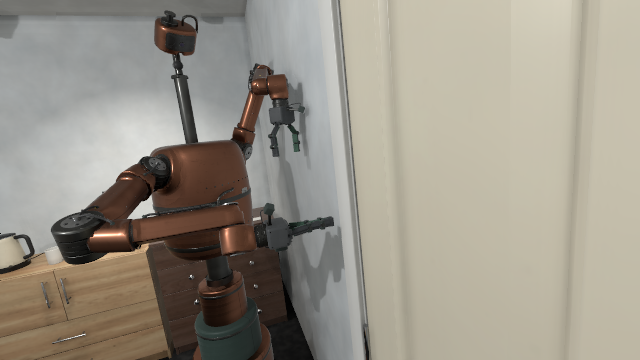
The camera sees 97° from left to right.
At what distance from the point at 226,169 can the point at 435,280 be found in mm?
987

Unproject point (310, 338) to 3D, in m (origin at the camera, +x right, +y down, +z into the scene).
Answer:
(-0.063, 1.044, 1.871)

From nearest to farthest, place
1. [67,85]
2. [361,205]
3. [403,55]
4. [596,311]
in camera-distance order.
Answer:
[596,311]
[403,55]
[361,205]
[67,85]

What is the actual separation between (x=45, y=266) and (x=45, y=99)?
4.067 feet

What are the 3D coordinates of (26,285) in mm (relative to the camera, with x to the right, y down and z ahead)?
(-1739, 625, 1683)

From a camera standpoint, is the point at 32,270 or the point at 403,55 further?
the point at 32,270

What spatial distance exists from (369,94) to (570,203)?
27.7 centimetres

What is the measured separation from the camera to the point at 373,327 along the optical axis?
537 millimetres

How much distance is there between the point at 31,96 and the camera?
6.888ft

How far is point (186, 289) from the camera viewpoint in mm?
1981

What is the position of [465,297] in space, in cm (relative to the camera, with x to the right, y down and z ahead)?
(15.2, 12.3, 29.7)

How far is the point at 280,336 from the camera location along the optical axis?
2.114m

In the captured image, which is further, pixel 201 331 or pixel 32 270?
pixel 32 270

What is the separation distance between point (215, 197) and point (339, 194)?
73.1 centimetres

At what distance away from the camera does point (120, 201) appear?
2.610ft

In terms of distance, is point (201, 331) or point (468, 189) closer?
point (468, 189)

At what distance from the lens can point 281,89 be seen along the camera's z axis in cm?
105.9

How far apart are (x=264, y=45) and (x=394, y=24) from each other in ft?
5.324

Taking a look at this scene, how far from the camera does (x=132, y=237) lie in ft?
2.211

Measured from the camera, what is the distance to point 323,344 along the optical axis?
1510 mm

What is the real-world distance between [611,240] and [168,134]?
2.708 meters

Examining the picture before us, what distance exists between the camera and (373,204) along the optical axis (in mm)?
456

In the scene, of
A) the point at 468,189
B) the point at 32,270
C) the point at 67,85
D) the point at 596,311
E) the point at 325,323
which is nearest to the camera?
the point at 596,311
